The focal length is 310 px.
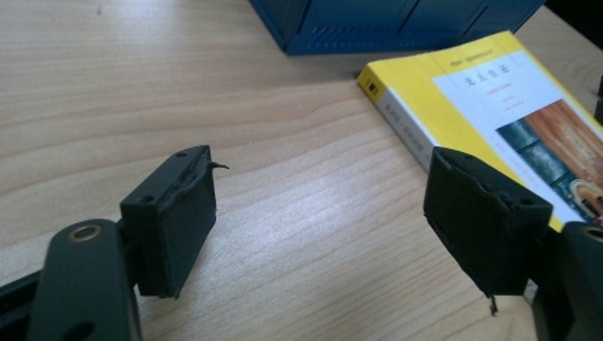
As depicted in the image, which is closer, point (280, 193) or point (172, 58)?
point (280, 193)

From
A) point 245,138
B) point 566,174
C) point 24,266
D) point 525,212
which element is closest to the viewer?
point 525,212

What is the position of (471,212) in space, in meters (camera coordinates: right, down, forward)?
(0.041, 0.010, 0.074)

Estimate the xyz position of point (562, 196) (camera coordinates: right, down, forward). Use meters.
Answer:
(0.145, 0.015, 0.170)

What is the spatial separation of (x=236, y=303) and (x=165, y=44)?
0.131 m

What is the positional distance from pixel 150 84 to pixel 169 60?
0.065ft

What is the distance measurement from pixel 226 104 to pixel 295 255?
0.079 metres

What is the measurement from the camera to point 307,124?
0.521ft

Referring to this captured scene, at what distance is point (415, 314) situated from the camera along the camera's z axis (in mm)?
120

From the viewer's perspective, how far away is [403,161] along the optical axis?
167 millimetres

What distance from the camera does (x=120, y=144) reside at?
119 mm

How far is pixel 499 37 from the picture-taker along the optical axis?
9.24 inches

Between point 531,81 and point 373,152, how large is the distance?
0.488ft

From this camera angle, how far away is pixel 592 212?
0.558 ft

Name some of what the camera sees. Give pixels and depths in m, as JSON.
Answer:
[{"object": "rack", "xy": [397, 22], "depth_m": 0.204}, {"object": "book", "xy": [455, 85], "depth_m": 0.197}]

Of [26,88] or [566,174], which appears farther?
[566,174]

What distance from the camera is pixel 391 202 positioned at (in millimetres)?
148

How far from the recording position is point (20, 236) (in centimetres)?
9.2
